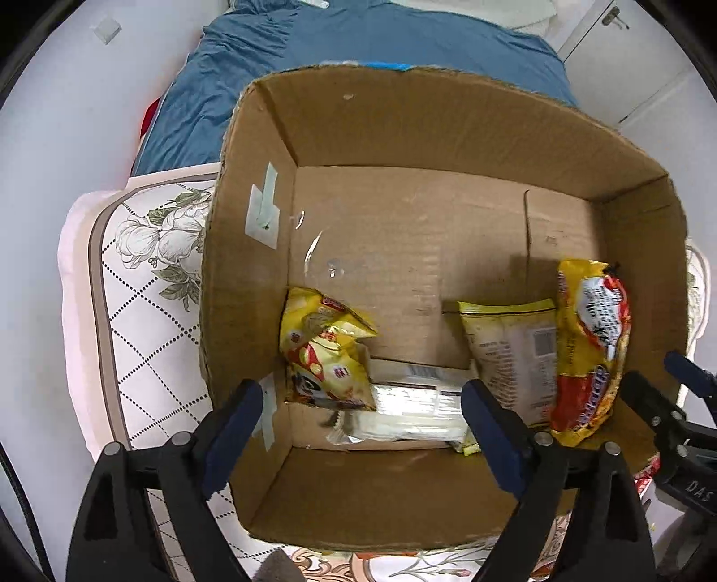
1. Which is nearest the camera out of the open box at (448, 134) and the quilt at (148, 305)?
The open box.
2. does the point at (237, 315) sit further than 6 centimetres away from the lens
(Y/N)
Y
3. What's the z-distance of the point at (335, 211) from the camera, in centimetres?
Somewhere near 20.4 centimetres.
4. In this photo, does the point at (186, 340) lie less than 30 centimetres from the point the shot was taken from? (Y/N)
Y
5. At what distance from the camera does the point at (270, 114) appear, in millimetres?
It's 135 millimetres away.
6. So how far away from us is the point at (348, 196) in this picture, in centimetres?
The point at (348, 196) sits about 20.4 centimetres away.
